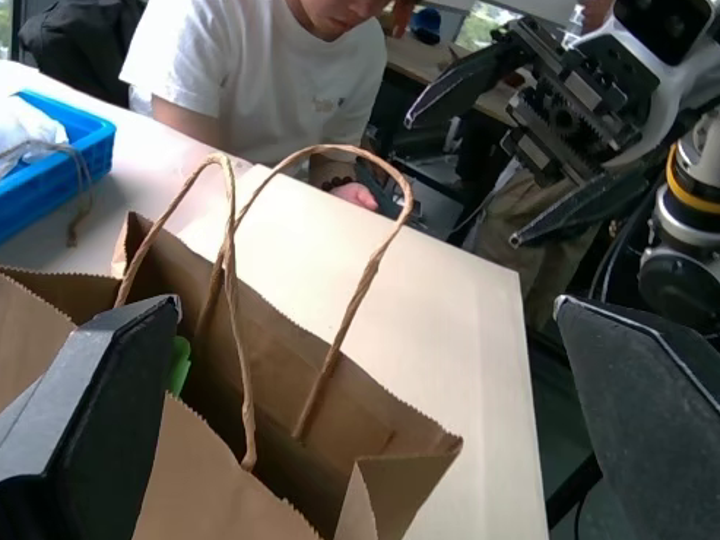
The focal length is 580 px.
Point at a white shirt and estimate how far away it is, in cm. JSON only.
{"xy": [265, 43], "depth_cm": 86.9}
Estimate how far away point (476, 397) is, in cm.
51.9
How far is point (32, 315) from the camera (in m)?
0.21
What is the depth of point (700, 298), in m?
0.40
